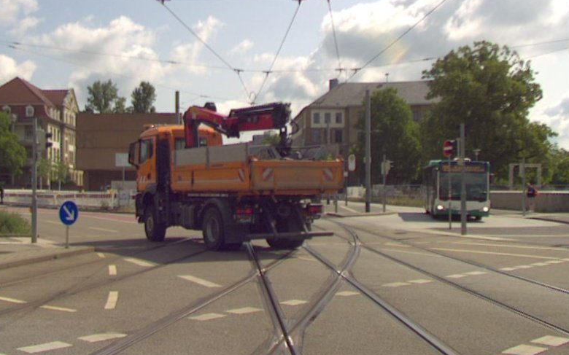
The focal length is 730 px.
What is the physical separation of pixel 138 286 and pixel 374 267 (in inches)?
214

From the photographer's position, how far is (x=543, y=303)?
33.9 ft

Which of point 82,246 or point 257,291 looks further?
point 82,246

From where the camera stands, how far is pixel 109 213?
41.7m

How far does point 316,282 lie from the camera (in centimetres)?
1216

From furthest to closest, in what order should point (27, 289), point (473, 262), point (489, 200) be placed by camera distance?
1. point (489, 200)
2. point (473, 262)
3. point (27, 289)

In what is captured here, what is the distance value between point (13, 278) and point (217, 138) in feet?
33.7

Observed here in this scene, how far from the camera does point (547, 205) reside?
168ft

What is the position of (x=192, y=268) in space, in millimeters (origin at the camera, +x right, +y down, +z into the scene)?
(-1787, 1704, 13869)

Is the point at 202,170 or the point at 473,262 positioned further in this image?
the point at 202,170

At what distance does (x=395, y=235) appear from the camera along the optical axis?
1032 inches

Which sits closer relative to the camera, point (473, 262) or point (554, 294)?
point (554, 294)

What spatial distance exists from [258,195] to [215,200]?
1970mm

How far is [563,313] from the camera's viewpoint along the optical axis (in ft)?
31.3

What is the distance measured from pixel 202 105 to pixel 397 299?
36.0ft

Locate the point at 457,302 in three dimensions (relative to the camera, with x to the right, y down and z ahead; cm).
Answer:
(223, 161, 1014)

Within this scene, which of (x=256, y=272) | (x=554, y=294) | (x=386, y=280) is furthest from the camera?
(x=256, y=272)

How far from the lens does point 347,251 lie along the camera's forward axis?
62.1ft

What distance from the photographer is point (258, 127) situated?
59.4ft

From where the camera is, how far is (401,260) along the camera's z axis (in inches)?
647

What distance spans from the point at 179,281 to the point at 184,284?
0.45 m

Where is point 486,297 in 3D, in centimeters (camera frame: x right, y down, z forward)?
(282, 166, 1096)

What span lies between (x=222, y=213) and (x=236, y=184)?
99cm
